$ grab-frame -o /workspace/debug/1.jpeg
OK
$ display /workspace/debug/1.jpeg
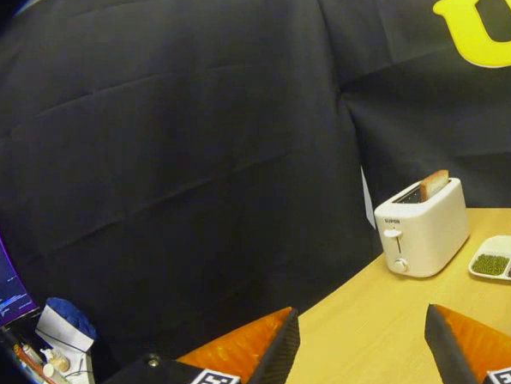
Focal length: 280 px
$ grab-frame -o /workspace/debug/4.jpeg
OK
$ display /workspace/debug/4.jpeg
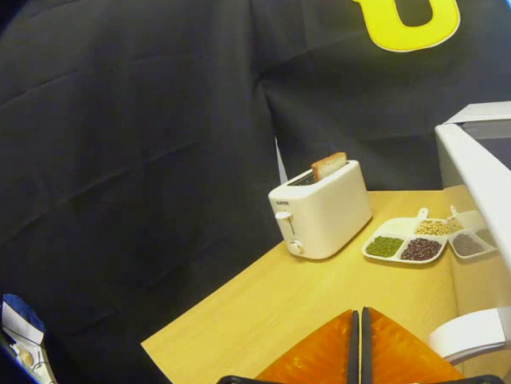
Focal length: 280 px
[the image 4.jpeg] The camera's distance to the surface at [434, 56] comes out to 53.2 cm.
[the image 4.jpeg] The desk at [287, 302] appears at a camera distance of 43.9 cm.
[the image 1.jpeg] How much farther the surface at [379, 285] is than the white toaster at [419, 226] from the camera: 7.3 cm.
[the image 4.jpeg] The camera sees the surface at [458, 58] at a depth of 48.7 cm.
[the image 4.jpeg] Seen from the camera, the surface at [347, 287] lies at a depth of 41.9 cm.
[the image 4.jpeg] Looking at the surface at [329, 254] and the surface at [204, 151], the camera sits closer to the surface at [329, 254].
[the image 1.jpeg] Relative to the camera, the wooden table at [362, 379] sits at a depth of 27.8 cm.
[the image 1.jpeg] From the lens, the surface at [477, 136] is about 57.5 cm away.
